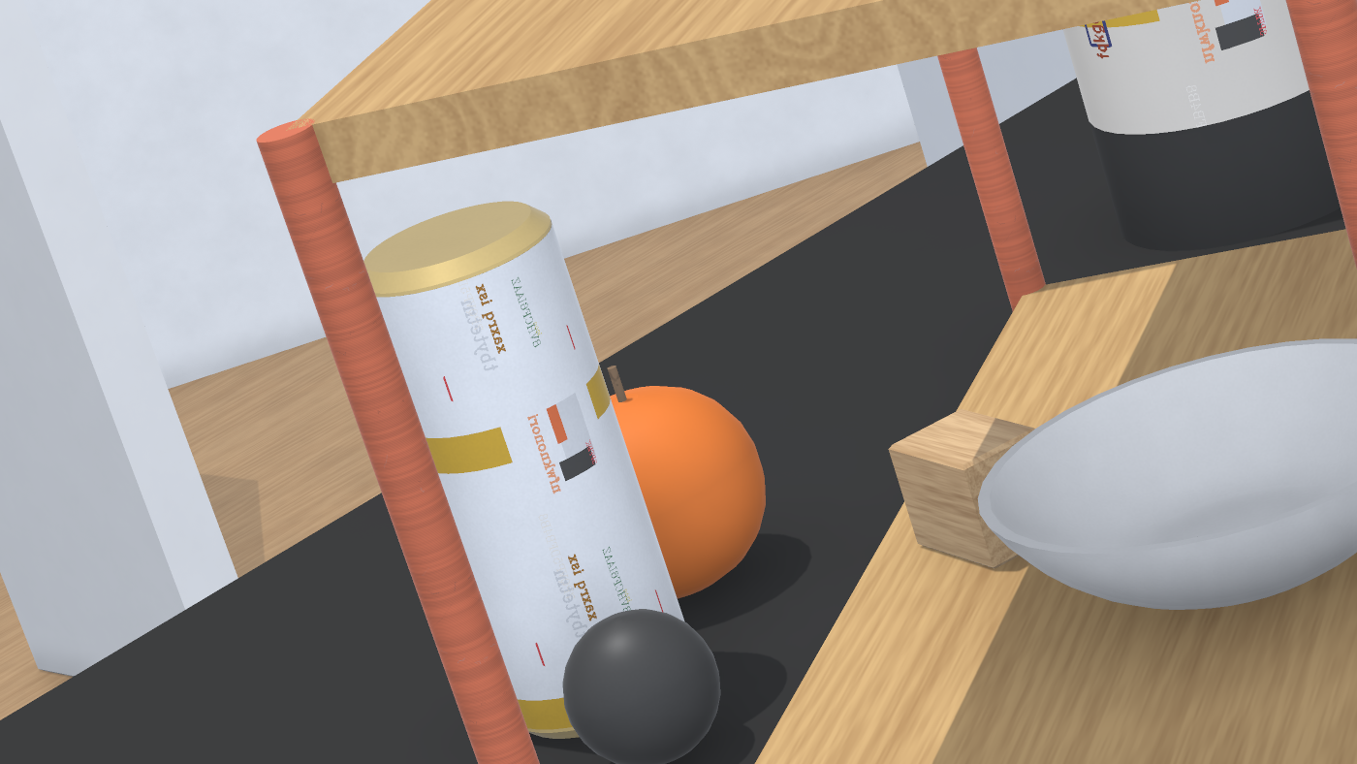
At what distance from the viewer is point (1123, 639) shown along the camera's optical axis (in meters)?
0.94

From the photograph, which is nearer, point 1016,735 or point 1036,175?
point 1016,735

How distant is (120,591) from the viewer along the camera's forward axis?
140.57 inches

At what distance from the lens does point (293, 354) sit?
4507 mm

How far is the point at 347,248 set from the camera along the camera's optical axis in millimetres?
774

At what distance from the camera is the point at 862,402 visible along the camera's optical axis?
46.86 inches

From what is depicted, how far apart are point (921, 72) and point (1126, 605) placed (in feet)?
5.95

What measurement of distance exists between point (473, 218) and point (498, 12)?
196 mm

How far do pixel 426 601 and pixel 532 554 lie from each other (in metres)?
0.20

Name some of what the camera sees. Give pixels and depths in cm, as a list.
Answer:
- bowl [1192, 480]: 99.8 cm

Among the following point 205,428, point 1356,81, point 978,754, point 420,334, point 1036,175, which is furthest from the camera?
point 205,428

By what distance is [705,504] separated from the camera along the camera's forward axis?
3.472 ft

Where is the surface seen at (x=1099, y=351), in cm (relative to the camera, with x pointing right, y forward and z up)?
(12.2, 113.1, 0.9)

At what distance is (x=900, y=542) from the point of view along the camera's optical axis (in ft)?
3.42

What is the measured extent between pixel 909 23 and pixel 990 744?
24.2 cm

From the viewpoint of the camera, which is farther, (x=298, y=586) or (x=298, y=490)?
(x=298, y=490)

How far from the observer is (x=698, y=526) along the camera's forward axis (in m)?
1.06

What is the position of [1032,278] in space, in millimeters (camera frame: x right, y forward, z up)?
(109, 1197, 32)
